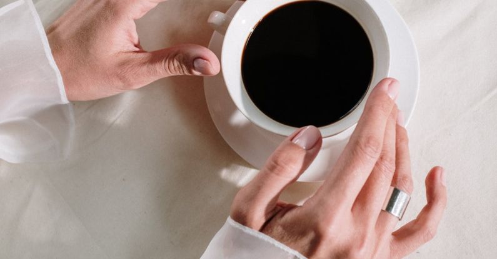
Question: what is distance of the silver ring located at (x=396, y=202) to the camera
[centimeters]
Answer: Roughly 42 cm.

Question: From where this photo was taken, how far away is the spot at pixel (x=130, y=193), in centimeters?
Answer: Roughly 49 cm.

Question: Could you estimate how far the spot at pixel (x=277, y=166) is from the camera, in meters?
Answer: Roughly 0.39 m.

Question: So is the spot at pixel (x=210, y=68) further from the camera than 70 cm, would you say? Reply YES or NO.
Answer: NO.

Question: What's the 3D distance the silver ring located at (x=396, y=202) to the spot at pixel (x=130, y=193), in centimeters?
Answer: Roughly 19 cm.

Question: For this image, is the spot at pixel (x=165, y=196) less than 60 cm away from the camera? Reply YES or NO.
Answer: YES.

